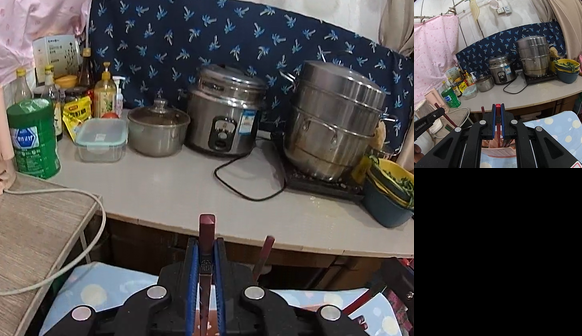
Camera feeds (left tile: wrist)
the depth at the surface at <314, 228>? [cm]
Answer: 55.5 centimeters.
Which has the larger distance to the camera, the counter seen at <188, 193> or the rice cooker seen at <225, 117>?
Answer: The rice cooker.
In this image, is the dark red chopstick seen at <207, 236> over 9 centimeters away from the camera? (Y/N)
Answer: Y.
How far from the rice cooker seen at <225, 117> is the dark red chopstick seen at <207, 236>? [cm]
Answer: 60.9 centimeters.
Less than 30 centimeters from the camera: is that where the steel steamer pot seen at <332, 117> is? (Y/N)
Answer: N.
